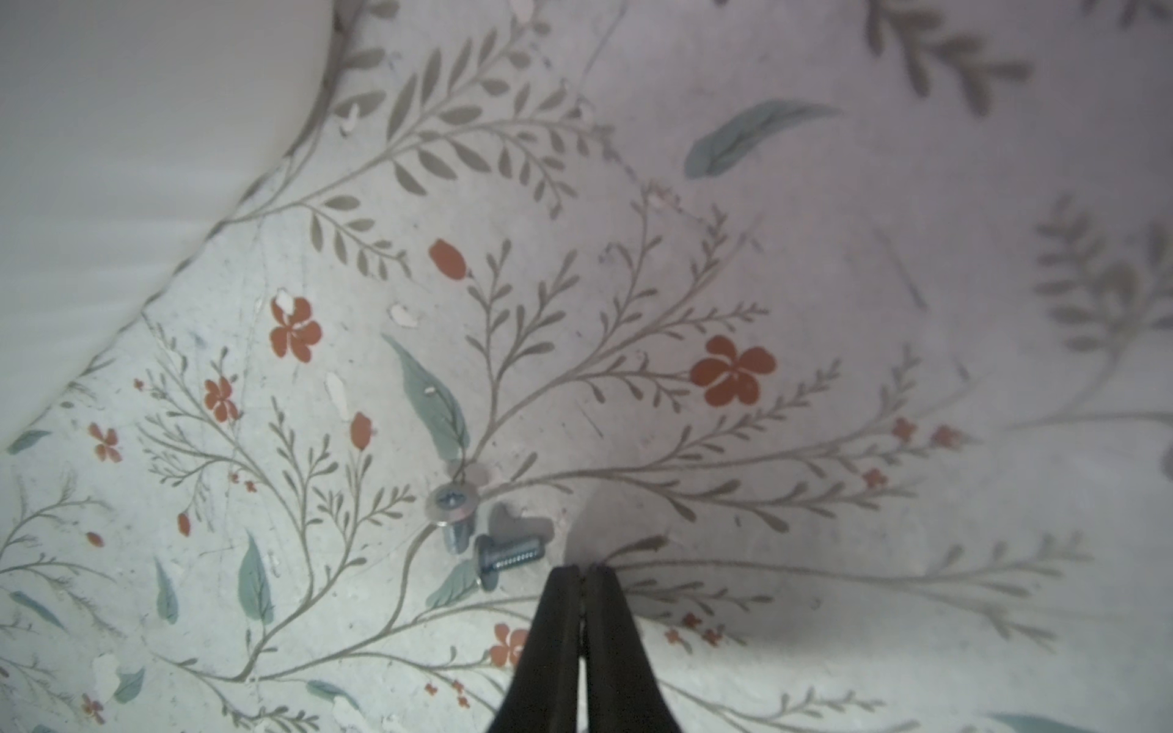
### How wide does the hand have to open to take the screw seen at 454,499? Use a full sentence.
To fit around the screw seen at 454,499, the fingers should spread 13 mm.

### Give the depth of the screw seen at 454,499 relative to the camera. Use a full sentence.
In camera coordinates, the screw seen at 454,499 has a depth of 103 mm.

